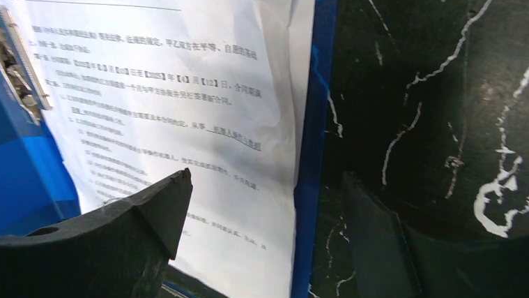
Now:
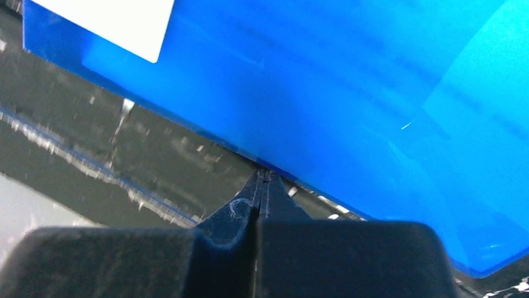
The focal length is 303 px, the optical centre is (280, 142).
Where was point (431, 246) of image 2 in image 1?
on the gripper
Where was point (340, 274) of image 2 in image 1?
on the gripper
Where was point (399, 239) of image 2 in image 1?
on the gripper
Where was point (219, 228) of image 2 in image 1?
on the gripper
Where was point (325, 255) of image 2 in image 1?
on the gripper
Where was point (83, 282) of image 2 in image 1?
on the gripper
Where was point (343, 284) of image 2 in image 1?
on the gripper
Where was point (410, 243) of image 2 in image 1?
on the gripper
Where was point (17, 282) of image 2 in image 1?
on the gripper
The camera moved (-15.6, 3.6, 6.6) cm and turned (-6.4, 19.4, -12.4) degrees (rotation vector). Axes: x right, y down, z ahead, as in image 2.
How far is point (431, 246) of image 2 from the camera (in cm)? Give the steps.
Same point in image 1: it moves with the camera, so can't triangulate
Depth ≈ 3.2 cm
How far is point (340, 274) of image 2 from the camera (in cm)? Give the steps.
Same point in image 1: it moves with the camera, so can't triangulate
Depth ≈ 3.0 cm
